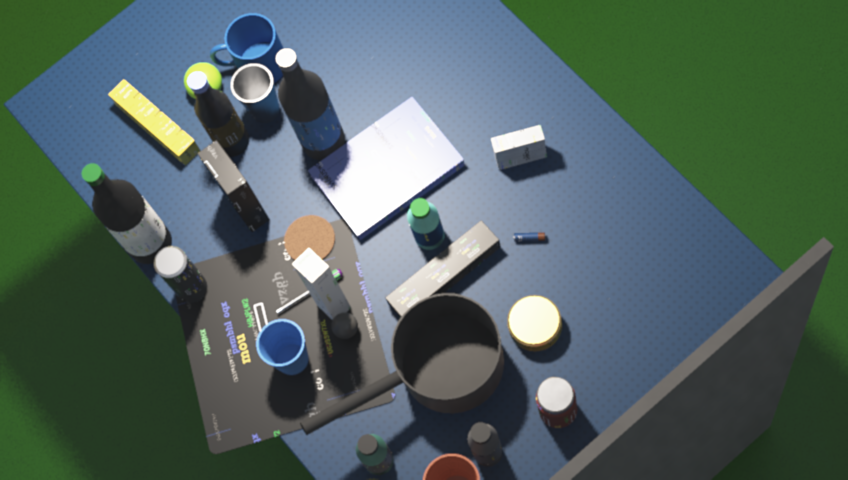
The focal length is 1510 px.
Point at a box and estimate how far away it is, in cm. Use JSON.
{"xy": [321, 284], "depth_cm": 230.6}
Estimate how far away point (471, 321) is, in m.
2.43
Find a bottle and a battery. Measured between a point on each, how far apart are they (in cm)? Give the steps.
Bottle: at (218, 116), depth: about 245.9 cm
Battery: at (529, 237), depth: about 245.7 cm
Difference across the image: about 54.2 cm
Depth difference = 245.9 - 245.7 = 0.2 cm
Total distance = sqrt(difference across the image^2 + depth difference^2) = sqrt(54.2^2 + 0.2^2) = 54.2 cm
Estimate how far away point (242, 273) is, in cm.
251.1
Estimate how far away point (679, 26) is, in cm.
352.7
